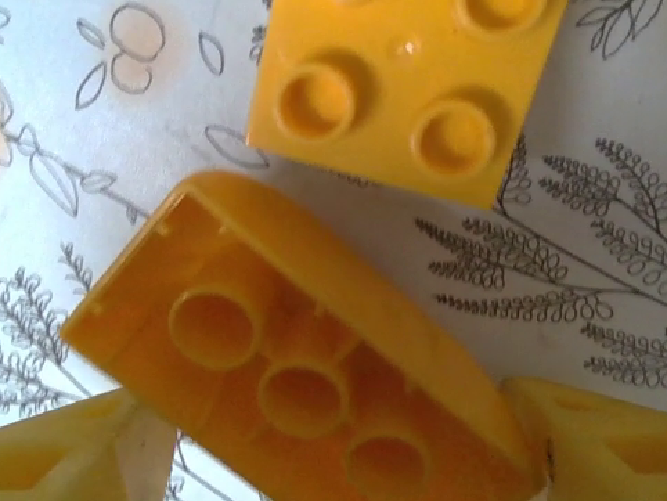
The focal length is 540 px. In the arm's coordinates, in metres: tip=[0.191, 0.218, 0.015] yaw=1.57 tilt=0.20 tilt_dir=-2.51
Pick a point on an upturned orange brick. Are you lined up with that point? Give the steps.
Upturned orange brick: pixel (299, 381)
Going straight down, the gripper lands at: (336, 404)
Error right in the image ≈ -0.004 m
Error up in the image ≈ 0.014 m
Image right, in the arm's axes = (cos(yaw), sin(yaw)) = (cos(1.57), sin(1.57)) = (0.001, 1.000)
Image up, in the arm's axes = (-sin(yaw), cos(yaw)) = (-1.000, 0.001)
Move = error right · image right + error up · image up = -0.004 · (0.001, 1.000) + 0.014 · (-1.000, 0.001) = (-0.014, -0.004) m
New position = tip + move = (0.191, 0.218) + (-0.014, -0.004) = (0.177, 0.214) m
Length of the move = √((-0.014)² + (-0.004)²) = 0.015 m
Lined up (within 0.02 m)? 0.015 < 0.02, so yes
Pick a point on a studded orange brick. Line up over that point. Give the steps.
Studded orange brick: pixel (429, 21)
Going straight down, the gripper lands at: (336, 404)
Error right in the image ≈ 0.013 m
Error up in the image ≈ 0.062 m
Image right, in the arm's axes = (cos(yaw), sin(yaw)) = (cos(1.57), sin(1.57)) = (0.001, 1.000)
Image up, in the arm's axes = (-sin(yaw), cos(yaw)) = (-1.000, 0.001)
Move = error right · image right + error up · image up = 0.013 · (0.001, 1.000) + 0.062 · (-1.000, 0.001) = (-0.062, 0.013) m
New position = tip + move = (0.191, 0.218) + (-0.062, 0.013) = (0.129, 0.231) m
Length of the move = √((-0.062)² + 0.013²) = 0.063 m
Lined up before moving (within 0.02 m)? 0.063 ≥ 0.02, so no
